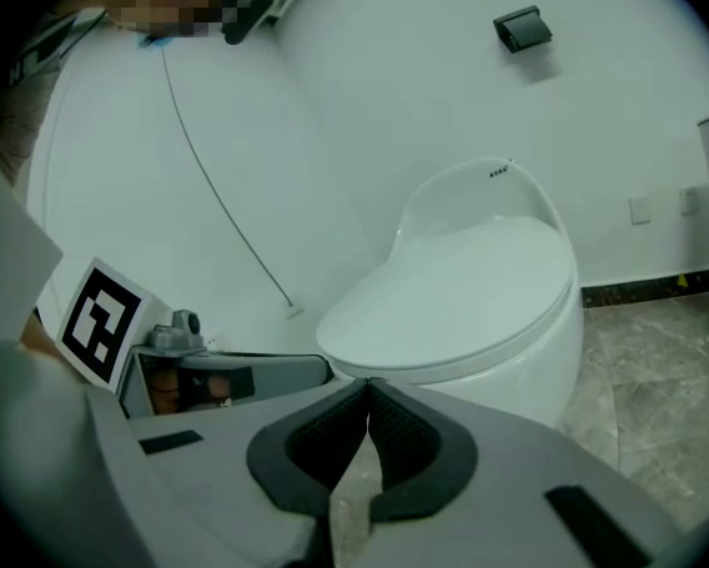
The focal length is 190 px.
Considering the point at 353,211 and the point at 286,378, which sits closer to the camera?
the point at 286,378

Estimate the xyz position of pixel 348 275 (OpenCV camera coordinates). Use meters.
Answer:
(-0.032, -0.048, 1.045)

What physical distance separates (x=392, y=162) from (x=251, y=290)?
0.868m

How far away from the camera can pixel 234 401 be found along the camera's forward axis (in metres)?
0.095

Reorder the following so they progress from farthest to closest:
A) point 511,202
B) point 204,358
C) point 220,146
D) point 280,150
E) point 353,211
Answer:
point 353,211 > point 280,150 > point 220,146 > point 511,202 > point 204,358

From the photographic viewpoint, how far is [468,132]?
52.8cm

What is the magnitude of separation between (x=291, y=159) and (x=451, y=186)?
33.58 inches

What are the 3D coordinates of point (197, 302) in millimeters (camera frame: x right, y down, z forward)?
(-588, 70, 599)

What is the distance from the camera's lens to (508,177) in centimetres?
31.8

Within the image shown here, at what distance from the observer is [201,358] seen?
89 millimetres

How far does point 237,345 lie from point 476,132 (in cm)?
124.0

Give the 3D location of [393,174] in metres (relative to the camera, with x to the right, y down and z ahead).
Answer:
(0.187, -0.544, 0.834)

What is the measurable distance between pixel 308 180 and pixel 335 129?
0.377 metres

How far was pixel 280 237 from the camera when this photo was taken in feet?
2.701

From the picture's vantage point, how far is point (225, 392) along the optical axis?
0.092 m

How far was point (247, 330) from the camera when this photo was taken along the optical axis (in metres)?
0.705

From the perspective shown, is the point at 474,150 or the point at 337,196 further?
the point at 337,196

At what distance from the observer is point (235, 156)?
705 mm

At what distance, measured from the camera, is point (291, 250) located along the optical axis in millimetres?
854

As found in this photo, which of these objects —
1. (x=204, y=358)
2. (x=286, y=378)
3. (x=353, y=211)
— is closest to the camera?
(x=204, y=358)

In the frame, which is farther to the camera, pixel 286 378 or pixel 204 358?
pixel 286 378

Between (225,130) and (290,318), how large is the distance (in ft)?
3.193

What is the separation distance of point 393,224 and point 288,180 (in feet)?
1.943
